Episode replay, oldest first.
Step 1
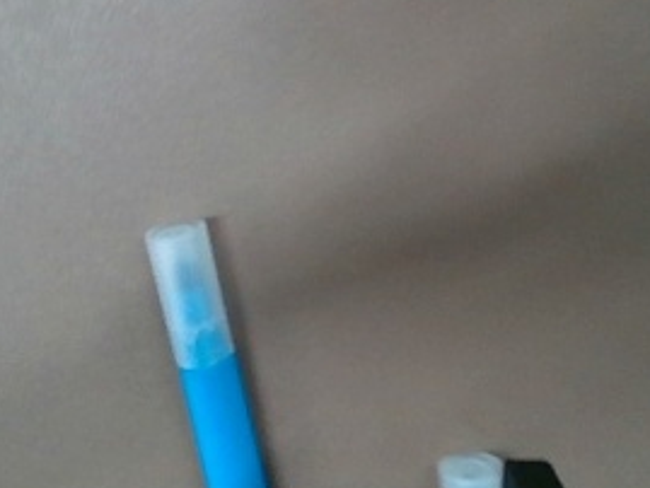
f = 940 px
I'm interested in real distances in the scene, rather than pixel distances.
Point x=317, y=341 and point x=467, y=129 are 7 centimeters apart.
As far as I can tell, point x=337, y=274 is 24 centimeters from the camera.
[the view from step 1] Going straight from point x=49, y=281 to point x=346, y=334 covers 8 centimeters.
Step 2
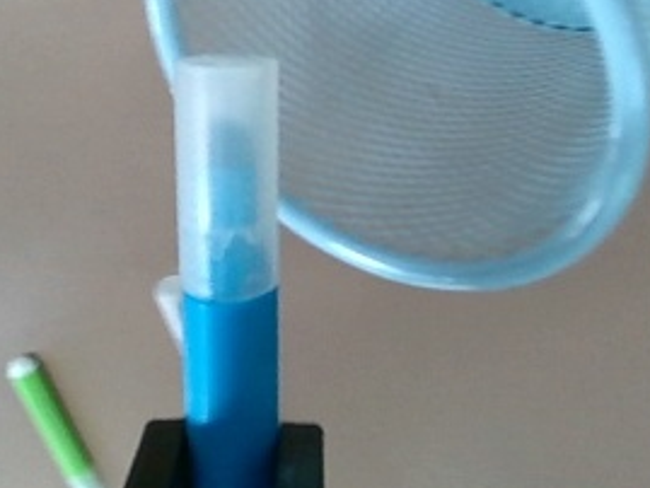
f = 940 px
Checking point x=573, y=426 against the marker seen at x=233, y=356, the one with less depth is the marker seen at x=233, y=356.
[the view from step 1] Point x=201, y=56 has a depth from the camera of 23 centimeters.
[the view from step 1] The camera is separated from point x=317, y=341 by 25 centimeters.
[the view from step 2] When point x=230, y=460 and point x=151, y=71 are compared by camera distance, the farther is point x=151, y=71.
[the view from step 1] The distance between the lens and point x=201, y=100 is 23 centimeters.
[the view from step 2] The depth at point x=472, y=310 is 33 centimeters.
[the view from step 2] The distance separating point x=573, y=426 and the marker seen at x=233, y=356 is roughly 22 centimeters.
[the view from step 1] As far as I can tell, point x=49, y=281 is 25 centimeters from the camera.
